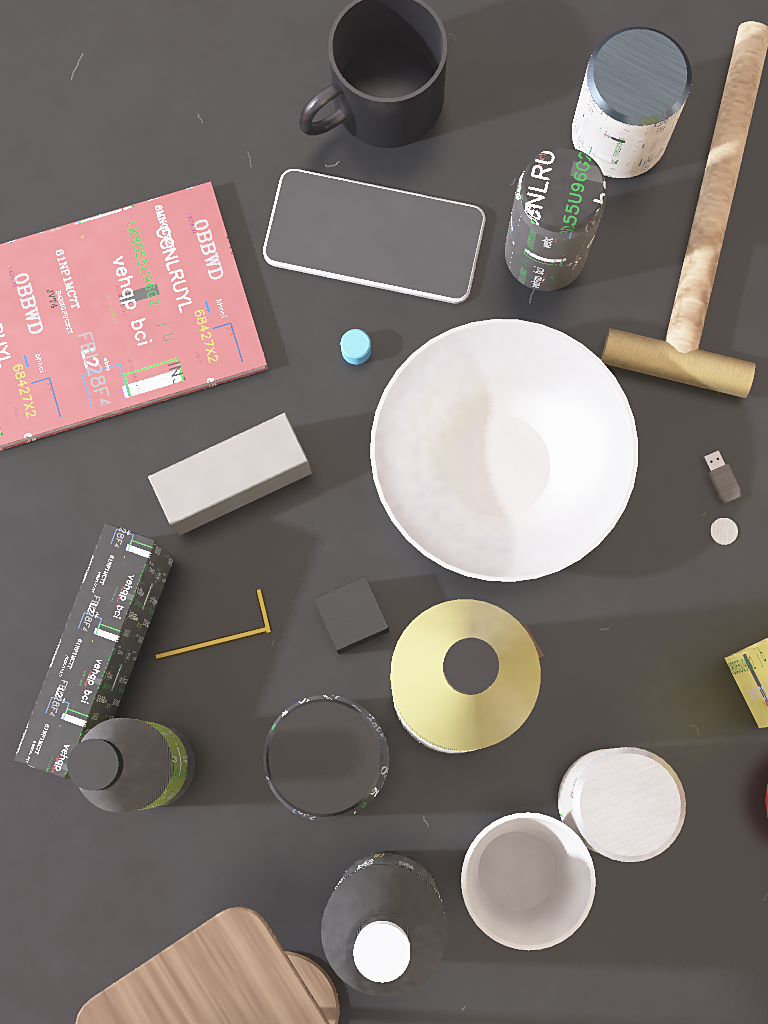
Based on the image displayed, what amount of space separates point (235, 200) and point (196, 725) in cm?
40.0

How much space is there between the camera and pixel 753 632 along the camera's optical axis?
116.7 centimetres

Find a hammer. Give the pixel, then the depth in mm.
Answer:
(705, 245), 1188 mm

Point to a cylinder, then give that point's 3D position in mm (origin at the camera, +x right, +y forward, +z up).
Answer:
[356,346], at (-20, 1184, 123)

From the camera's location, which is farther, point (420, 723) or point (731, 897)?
point (731, 897)

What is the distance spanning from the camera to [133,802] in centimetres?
100.5

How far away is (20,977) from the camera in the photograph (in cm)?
113.4

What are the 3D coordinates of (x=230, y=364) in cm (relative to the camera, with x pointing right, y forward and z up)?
(-11.5, 118.9, 11.0)

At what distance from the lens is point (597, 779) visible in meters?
1.043

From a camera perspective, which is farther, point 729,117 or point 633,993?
point 729,117

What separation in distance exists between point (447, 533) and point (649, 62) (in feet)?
1.190

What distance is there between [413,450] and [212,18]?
382 millimetres

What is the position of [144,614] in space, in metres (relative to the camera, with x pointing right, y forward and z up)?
(-0.172, 1.141, -0.073)

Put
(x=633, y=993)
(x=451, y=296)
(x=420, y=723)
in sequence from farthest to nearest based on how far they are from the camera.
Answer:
(x=451, y=296)
(x=633, y=993)
(x=420, y=723)

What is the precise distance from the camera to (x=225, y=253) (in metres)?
1.203

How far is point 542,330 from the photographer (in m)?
1.137

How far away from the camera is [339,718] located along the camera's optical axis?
3.391 ft

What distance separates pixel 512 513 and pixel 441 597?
8.1 centimetres

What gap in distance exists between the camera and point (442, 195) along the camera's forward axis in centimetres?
122.3
